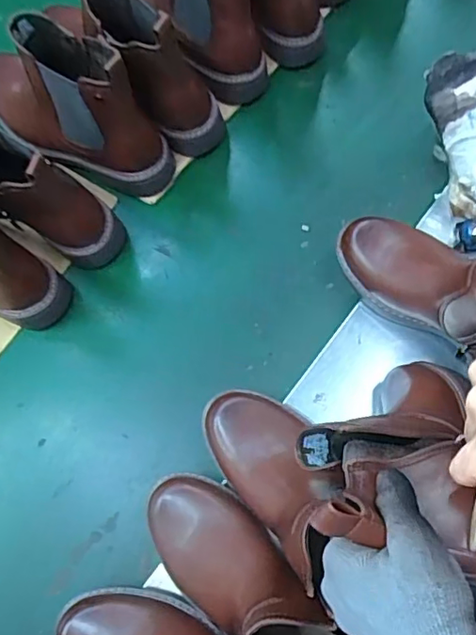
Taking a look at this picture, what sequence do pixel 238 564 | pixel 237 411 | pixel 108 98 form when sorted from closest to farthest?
pixel 238 564
pixel 237 411
pixel 108 98

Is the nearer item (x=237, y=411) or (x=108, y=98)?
(x=237, y=411)

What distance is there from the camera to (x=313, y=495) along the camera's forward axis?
0.420 metres

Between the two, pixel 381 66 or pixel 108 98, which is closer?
pixel 108 98

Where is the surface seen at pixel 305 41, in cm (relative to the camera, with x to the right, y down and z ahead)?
(8.6, -32.1, 70.8)

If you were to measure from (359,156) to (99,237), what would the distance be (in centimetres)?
31.6

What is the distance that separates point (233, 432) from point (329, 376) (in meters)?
0.122

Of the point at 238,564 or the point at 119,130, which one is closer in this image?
the point at 238,564

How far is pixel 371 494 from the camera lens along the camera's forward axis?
0.315 m

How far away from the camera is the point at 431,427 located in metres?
0.365

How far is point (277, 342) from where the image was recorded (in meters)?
0.616

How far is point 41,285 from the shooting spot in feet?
2.003

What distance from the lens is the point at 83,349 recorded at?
643 millimetres

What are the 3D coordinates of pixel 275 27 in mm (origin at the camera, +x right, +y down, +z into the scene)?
(50, -333, 706)

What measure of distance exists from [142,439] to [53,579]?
15.6 centimetres

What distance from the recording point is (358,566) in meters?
0.270

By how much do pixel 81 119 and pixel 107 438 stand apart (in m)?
0.327

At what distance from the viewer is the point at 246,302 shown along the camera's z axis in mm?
638

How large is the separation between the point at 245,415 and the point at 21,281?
262 mm

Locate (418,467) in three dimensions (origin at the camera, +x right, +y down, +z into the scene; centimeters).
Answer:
(11.4, 9.6, 33.5)

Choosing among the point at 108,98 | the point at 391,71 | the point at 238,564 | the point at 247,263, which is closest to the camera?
the point at 238,564

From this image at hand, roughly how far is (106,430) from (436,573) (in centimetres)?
42.5

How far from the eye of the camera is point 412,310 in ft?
1.703
